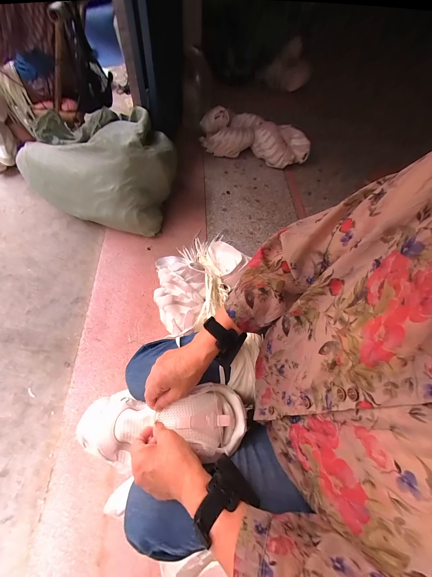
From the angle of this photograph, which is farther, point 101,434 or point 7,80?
point 7,80

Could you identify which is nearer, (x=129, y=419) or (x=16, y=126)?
(x=129, y=419)

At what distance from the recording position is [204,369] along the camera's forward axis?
333 mm

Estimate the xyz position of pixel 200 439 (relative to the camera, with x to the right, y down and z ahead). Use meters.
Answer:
(-0.025, 0.236, 0.345)

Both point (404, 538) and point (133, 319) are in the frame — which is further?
point (133, 319)

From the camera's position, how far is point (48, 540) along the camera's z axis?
0.607m

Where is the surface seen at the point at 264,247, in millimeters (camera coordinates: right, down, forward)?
(77, -66, 353)

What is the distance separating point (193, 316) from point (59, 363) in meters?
0.551

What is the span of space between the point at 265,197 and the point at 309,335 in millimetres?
1285

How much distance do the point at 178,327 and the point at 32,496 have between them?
0.647 m

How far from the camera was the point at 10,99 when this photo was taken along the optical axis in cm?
113.4

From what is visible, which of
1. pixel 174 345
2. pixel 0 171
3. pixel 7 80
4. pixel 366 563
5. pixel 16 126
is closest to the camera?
pixel 366 563

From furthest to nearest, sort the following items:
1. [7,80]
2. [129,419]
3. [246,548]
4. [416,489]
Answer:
[7,80] > [129,419] > [246,548] > [416,489]

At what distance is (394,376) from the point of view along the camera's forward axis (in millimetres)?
177

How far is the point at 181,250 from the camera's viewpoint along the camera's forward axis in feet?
3.723

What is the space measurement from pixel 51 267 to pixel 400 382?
127.1 centimetres

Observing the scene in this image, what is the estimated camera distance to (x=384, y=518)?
169 millimetres

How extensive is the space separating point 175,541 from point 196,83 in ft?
6.676

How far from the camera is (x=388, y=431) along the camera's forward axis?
0.177m

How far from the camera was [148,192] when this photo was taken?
1.029 meters

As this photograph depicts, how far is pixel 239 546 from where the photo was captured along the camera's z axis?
206mm

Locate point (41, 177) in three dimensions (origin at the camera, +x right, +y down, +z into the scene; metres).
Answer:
(-0.731, -0.466, 0.926)

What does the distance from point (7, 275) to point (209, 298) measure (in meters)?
0.950
